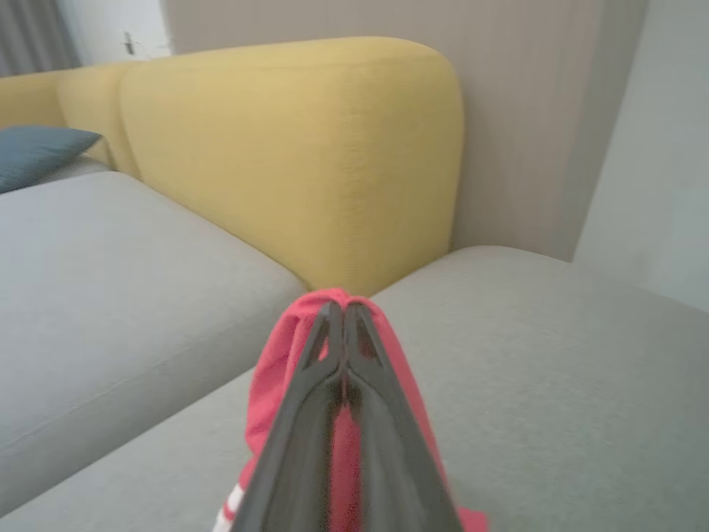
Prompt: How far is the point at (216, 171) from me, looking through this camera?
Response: About 797 millimetres.

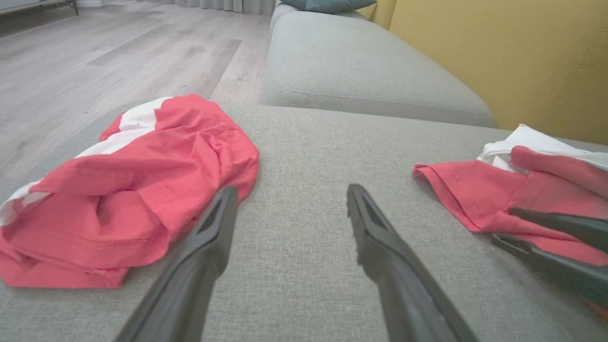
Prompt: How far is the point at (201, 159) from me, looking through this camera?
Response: About 233 millimetres.

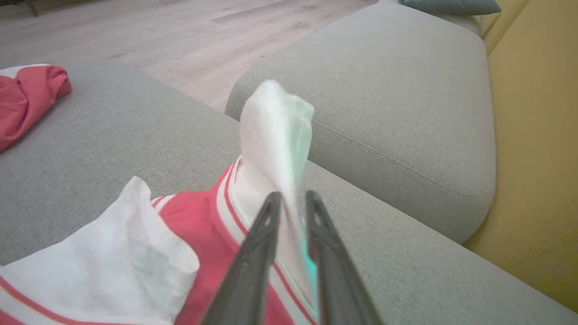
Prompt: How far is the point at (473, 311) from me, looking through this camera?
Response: About 196 millimetres.

